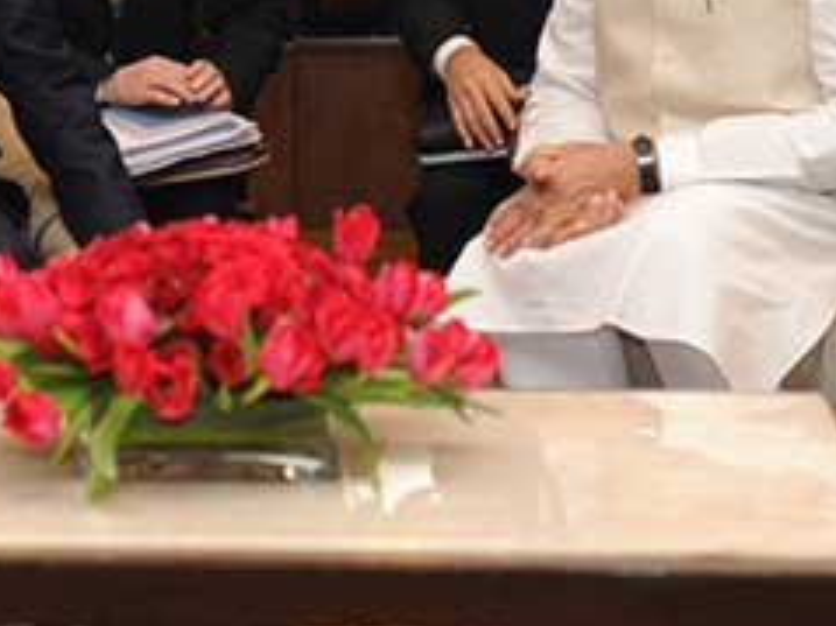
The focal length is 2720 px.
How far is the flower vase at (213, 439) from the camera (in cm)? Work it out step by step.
Endpoints: (112, 449), (342, 449)
Physical size ≈ 21.7 cm
Size in the image = 342 − 112 = 230 px
Depth = focal length × physical size / size in the image = 2720 × 21.7 / 230 = 256.6 cm
